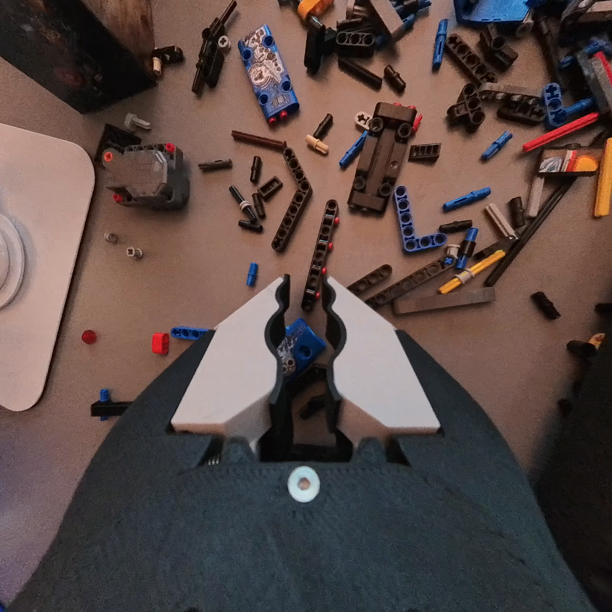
Who's farther from the camera here, the desk located at x=198, y=298 or the spot at pixel x=257, y=301? Answer in a sentence.
Of the desk located at x=198, y=298 and the spot at pixel x=257, y=301, the one sitting further away is the desk located at x=198, y=298.
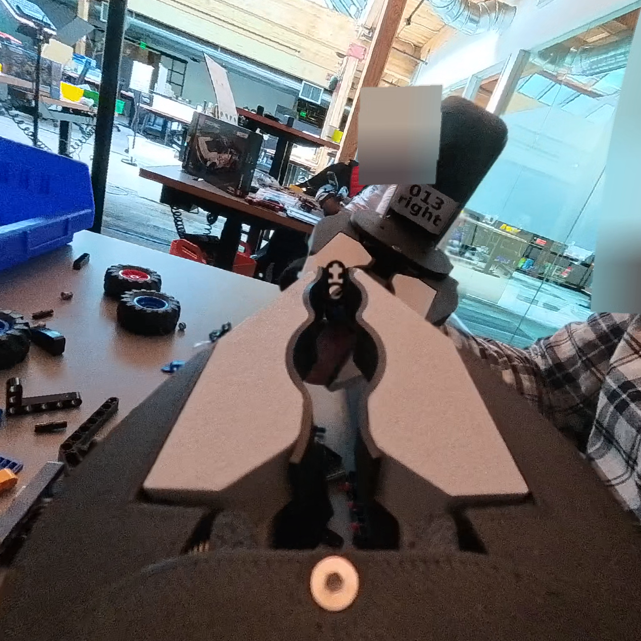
Who's farther from the camera here, the small light grey beam assembly located at x=334, y=277 or the spot at pixel x=364, y=334? Answer in a sentence.
Of the small light grey beam assembly located at x=334, y=277 and the spot at pixel x=364, y=334, the one sitting further away is the small light grey beam assembly located at x=334, y=277.
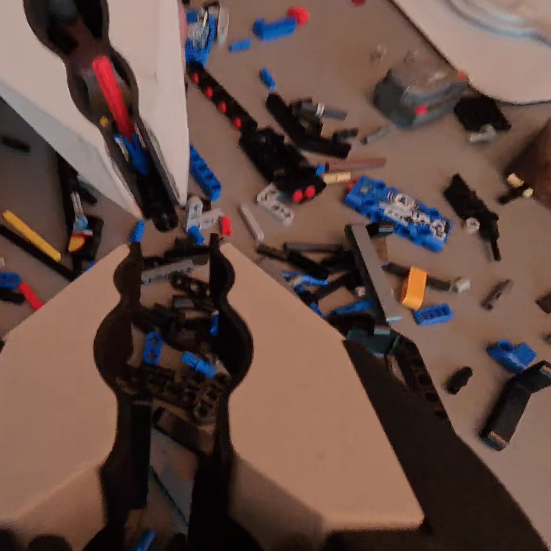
Who's farther from the camera here, the white stand located at x=480, y=18 or the small red-and-black assembly located at x=112, y=98? Answer in a sentence.
Of the white stand located at x=480, y=18 and the small red-and-black assembly located at x=112, y=98, the one sitting further away is the white stand.
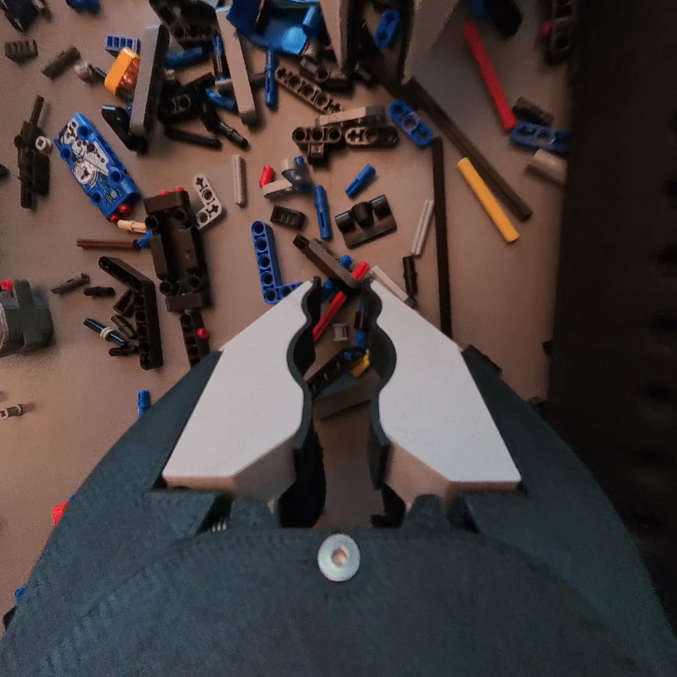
Who's farther from the camera here, the dark grey beam located at x=322, y=257 or the grey table located at x=44, y=441? Answer in a sentence.
Of the dark grey beam located at x=322, y=257 and the grey table located at x=44, y=441, the one sitting further away is the grey table.
